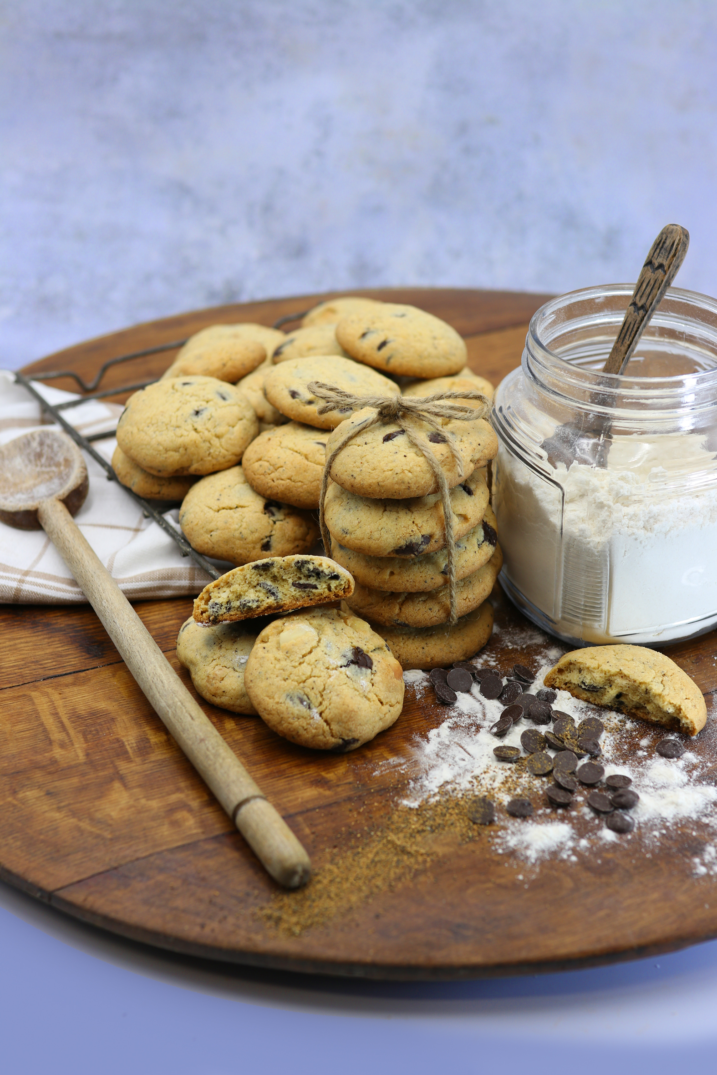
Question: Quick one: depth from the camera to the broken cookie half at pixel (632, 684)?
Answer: Approximately 0.573 m

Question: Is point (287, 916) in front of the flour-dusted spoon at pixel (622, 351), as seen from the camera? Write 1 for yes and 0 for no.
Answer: 1

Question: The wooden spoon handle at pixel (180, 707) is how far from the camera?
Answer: Approximately 0.552 m

